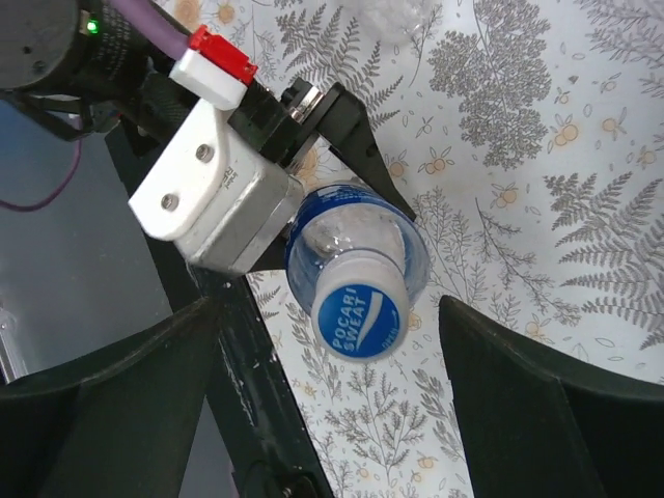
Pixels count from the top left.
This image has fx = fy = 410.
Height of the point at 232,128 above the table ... 24.0 centimeters
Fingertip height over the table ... 21.8 centimeters
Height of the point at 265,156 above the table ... 23.9 centimeters
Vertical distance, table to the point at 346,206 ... 19.9 centimeters
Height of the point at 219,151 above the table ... 24.8 centimeters
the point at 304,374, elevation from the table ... 0.0 centimeters
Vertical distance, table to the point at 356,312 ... 24.1 centimeters
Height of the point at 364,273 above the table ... 23.8 centimeters
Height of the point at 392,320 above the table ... 23.7 centimeters
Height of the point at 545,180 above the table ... 0.0 centimeters
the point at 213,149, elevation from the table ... 24.8 centimeters
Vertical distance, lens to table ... 34.8 centimeters
